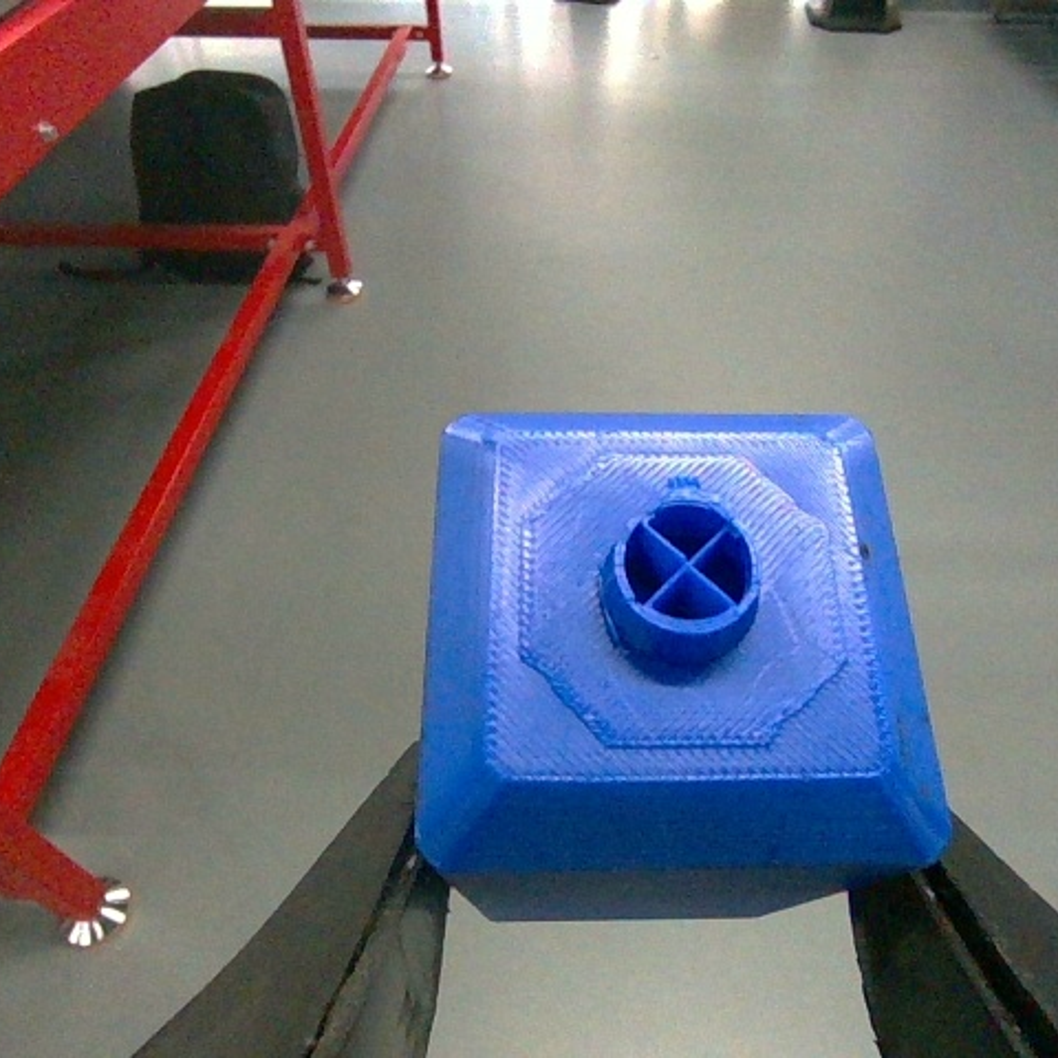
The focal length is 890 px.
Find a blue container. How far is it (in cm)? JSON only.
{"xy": [675, 710], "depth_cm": 7.2}
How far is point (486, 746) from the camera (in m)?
0.07
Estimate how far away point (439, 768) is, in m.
0.07
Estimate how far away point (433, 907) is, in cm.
7.9
